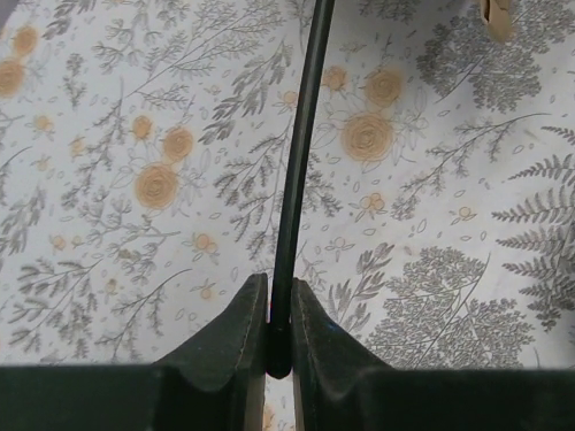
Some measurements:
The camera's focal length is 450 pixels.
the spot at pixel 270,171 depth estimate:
37 cm.
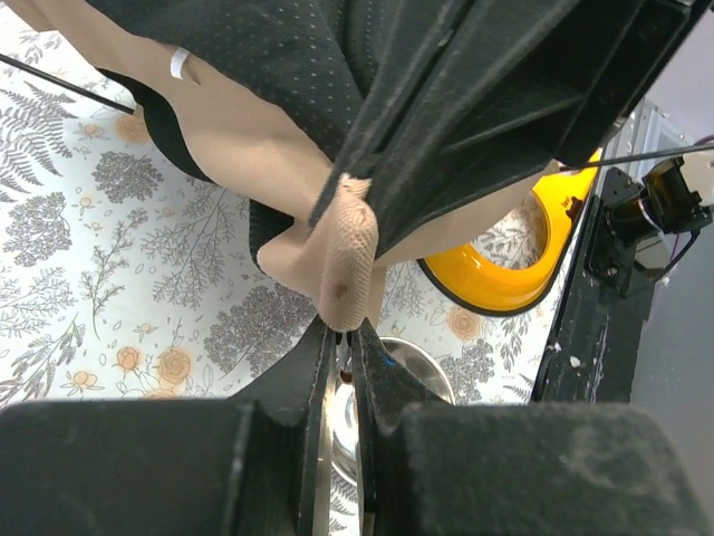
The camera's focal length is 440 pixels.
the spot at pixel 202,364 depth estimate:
40 cm.
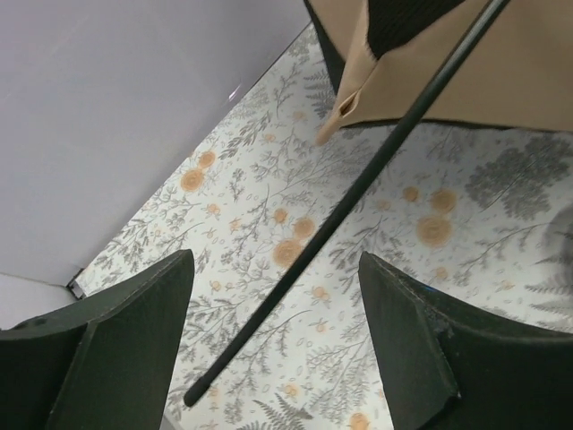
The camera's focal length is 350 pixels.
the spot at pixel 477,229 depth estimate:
41 cm.
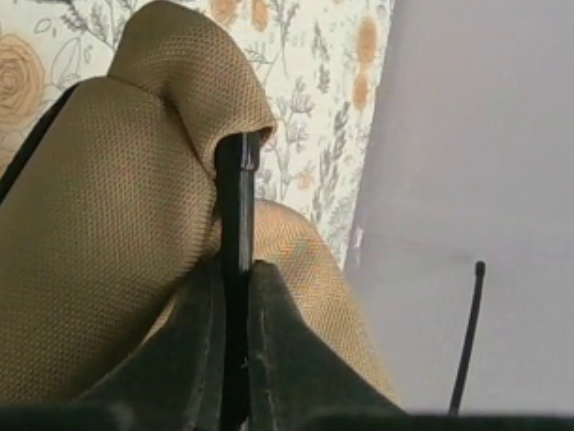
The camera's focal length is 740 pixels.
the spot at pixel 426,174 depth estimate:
62 cm.
